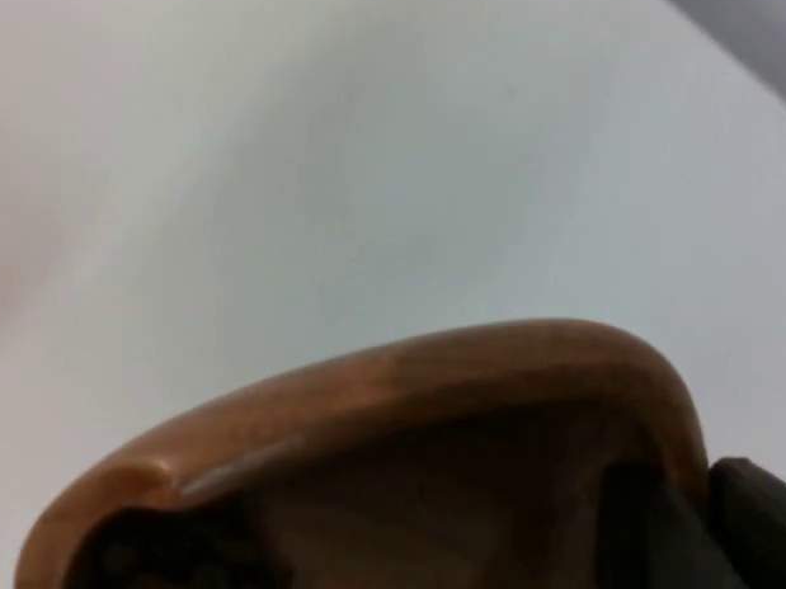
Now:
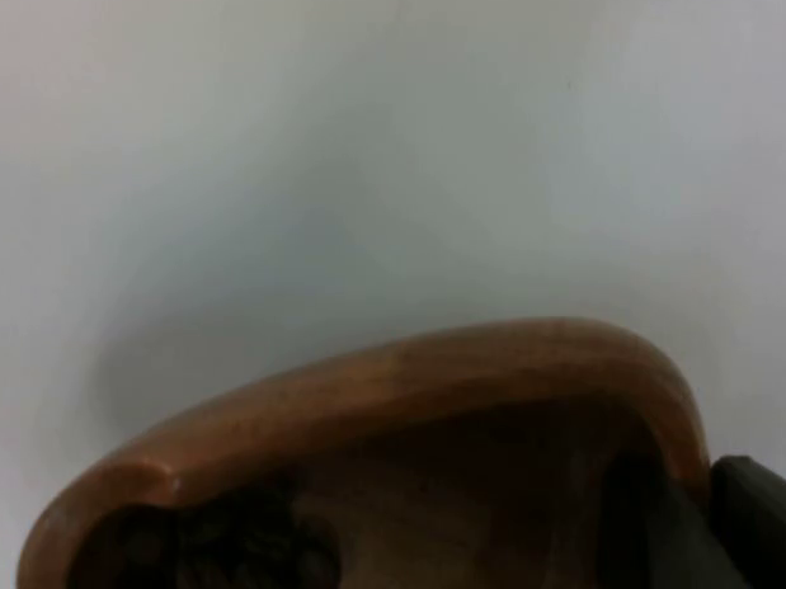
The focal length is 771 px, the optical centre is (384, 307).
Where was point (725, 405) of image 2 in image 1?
out of view
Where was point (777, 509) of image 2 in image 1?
on the gripper
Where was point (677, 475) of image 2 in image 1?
on the gripper
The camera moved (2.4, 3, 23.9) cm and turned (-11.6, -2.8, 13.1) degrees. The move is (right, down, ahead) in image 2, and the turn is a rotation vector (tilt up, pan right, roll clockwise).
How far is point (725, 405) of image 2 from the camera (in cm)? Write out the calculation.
Match in image 1: out of view, so can't triangulate
Estimated depth ≈ 15.6 cm
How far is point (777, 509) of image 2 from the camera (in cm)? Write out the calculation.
Match in image 1: it moves with the camera, so can't triangulate
Estimated depth ≈ 10.0 cm
